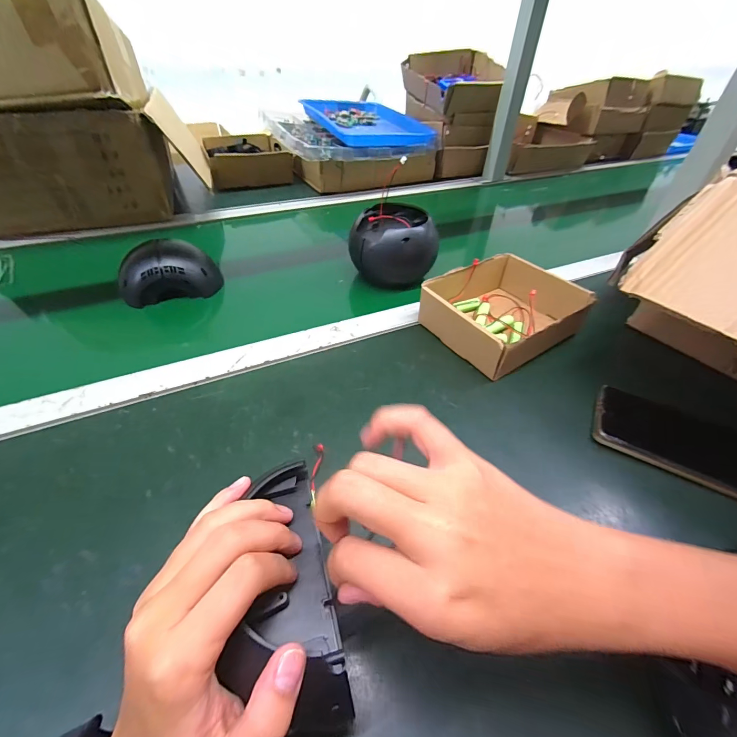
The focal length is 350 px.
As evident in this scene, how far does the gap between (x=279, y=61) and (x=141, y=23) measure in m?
0.613

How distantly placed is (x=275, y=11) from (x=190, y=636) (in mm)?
2536

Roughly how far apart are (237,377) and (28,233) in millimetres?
559

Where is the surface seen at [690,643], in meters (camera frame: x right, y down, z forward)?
(0.139, 0.119, 0.153)

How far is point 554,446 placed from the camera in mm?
340

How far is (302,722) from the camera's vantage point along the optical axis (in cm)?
20.3

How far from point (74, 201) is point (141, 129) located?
0.173 meters

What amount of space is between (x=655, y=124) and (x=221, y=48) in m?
1.913

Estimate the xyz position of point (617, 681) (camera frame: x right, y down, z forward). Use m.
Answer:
(0.153, 0.192, 0.217)

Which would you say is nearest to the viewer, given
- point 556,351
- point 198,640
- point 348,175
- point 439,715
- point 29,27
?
point 198,640

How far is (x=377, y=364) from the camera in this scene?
0.413m

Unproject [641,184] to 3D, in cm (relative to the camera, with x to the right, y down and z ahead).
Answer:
(87.0, -58.5, 112.9)

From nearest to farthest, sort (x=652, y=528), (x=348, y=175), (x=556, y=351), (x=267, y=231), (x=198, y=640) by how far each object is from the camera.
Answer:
(x=198, y=640), (x=652, y=528), (x=556, y=351), (x=348, y=175), (x=267, y=231)

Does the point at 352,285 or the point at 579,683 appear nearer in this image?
the point at 579,683

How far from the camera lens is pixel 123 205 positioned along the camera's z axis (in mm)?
634

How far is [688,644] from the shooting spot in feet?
0.500

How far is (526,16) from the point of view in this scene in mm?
699

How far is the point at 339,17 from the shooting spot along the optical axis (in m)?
1.808

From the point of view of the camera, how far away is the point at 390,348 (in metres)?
0.435

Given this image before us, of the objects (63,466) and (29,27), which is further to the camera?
(29,27)

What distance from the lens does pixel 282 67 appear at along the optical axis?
185.5cm

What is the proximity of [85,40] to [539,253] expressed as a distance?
1285mm
